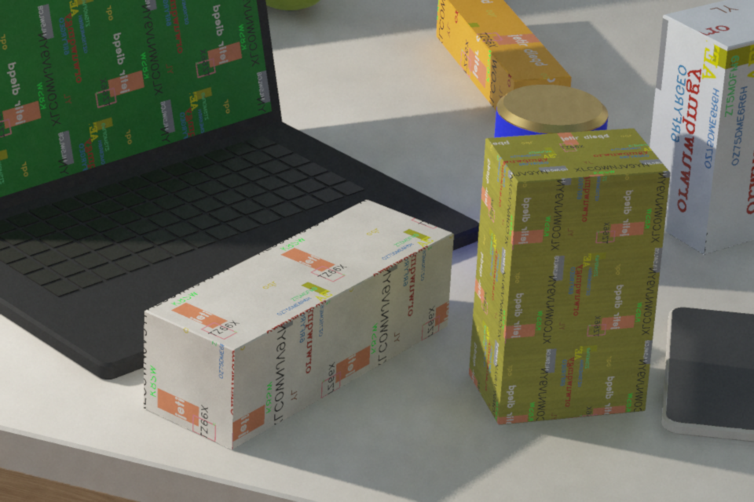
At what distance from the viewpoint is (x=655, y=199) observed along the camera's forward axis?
1.608m

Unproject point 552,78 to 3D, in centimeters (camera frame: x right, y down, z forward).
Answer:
(13.0, -12.8, 203.1)

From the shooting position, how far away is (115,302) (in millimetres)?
1744

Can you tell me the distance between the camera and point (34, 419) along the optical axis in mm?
1633

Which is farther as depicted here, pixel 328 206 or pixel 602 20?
pixel 602 20

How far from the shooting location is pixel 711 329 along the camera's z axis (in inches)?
69.17

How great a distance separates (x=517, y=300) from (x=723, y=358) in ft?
0.583

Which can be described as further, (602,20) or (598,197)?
(602,20)

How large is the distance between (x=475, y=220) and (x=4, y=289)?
34.4 centimetres

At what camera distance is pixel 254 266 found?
65.99 inches

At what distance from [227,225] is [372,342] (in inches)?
7.75

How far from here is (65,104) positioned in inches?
73.92

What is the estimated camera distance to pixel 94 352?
1.684 m

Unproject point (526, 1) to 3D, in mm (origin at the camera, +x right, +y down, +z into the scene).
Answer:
(124, -207, 2273)

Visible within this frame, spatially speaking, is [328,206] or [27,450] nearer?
[27,450]

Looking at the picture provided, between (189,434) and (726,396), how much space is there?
331 mm

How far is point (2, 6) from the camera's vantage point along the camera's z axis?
183.3cm
